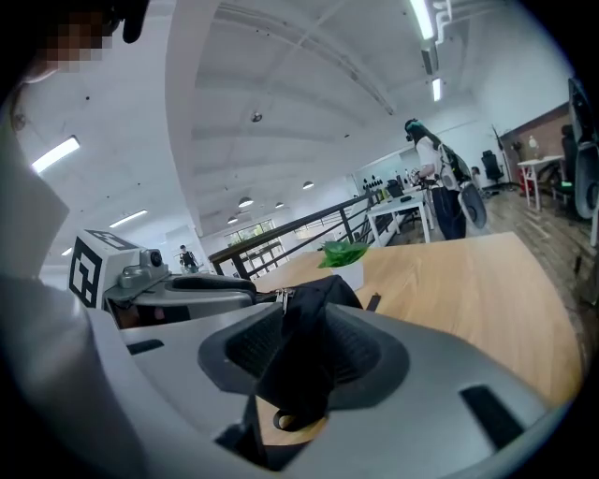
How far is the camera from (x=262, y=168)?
17.521ft

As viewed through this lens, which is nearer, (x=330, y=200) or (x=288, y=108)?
(x=288, y=108)

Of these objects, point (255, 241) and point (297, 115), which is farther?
point (297, 115)

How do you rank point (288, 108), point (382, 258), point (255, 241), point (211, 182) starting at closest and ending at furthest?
point (382, 258) < point (255, 241) < point (288, 108) < point (211, 182)

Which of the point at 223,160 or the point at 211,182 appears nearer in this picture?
the point at 223,160

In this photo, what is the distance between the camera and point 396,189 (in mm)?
2730

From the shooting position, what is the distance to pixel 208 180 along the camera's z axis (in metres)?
4.286

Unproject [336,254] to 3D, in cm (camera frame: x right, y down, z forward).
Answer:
(9.9, 5.2, 38.4)

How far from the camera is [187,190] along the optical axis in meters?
1.904

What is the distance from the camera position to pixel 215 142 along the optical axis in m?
2.931

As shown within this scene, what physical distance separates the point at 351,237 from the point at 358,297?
1.547 meters

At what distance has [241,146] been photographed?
3.547 metres

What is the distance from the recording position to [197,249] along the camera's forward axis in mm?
4548

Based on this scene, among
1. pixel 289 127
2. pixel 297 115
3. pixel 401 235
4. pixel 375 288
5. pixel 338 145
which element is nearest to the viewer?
pixel 375 288

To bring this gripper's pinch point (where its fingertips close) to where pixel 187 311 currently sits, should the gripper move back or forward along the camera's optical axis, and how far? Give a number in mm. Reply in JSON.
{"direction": "back", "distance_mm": 18}

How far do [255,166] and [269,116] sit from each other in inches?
92.90

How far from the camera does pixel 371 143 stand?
4888 mm

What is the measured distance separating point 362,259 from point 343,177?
21.216 ft

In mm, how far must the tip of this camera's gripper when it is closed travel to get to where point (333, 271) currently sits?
325

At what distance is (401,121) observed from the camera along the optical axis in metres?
3.474

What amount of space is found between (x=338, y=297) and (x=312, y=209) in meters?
6.762

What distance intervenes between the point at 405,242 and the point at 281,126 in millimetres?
4181

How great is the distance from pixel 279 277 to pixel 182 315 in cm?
71.9

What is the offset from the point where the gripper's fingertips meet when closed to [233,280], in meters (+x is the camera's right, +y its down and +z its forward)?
(-0.070, -0.003, 0.041)

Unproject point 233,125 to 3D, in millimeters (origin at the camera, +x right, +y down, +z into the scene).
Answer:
(-1616, -2649, 2676)

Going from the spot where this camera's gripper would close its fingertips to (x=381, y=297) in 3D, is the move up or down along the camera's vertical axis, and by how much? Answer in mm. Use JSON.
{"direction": "down", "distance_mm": 109}

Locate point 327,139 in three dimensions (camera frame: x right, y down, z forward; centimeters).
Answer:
(103.1, -381.8, 490.1)
